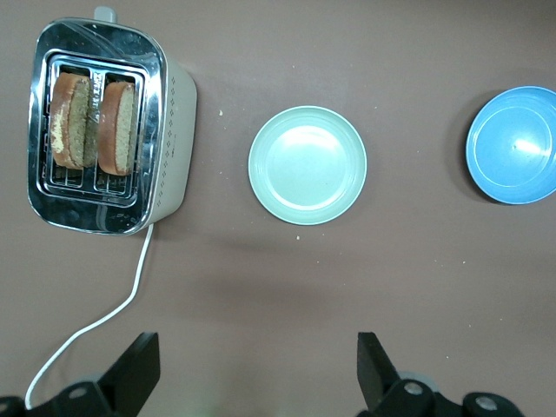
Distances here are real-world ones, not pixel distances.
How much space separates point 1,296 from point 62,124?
18.02 inches

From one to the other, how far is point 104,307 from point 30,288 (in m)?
0.136

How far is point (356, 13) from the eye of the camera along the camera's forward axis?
1.818ft

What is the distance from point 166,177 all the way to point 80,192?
0.104 m

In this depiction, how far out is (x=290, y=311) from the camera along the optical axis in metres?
0.630

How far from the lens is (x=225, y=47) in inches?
21.92

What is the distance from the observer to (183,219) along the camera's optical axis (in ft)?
1.962

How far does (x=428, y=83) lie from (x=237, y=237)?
42.6 centimetres

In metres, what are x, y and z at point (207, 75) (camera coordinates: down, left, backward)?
(-0.230, 0.124, -0.562)

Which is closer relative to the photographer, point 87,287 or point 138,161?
point 138,161

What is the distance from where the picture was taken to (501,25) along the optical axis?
563 mm

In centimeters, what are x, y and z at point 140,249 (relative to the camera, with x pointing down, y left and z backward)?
(6.7, 25.3, -60.4)

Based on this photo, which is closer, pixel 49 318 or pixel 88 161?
pixel 88 161

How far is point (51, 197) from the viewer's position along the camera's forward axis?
1.328 ft

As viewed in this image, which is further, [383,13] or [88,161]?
[383,13]

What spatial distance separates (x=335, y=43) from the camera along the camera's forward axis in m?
0.560

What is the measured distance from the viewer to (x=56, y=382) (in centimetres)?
64.2

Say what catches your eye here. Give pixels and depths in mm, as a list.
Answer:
- empty blue plate (512, 144): 581 mm
- silver toaster (174, 131): 451 mm
- mint-green plate (307, 164): 582 mm
